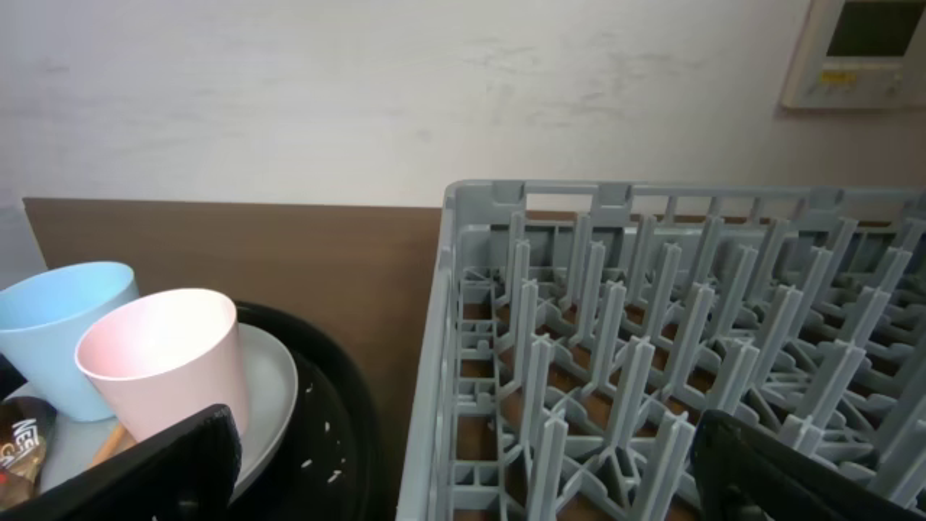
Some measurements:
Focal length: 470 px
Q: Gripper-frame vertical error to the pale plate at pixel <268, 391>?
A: 14.6 cm down
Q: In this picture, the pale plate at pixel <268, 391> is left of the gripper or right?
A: left
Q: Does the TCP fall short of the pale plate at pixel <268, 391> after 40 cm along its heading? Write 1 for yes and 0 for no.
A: 0
